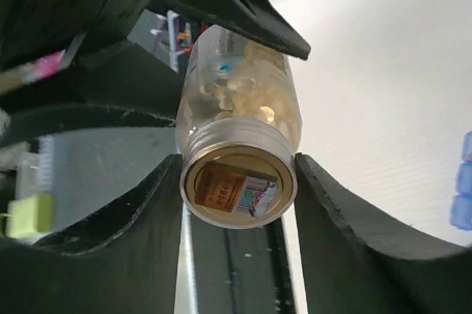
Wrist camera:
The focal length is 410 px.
### I'm about to grab the bottle at column 238, row 129. How wide is it? Use metres. Just the number.
0.048

### From where this photo was taken, how far away is the bottle at column 238, row 129? Use metres. Just the number.
0.131

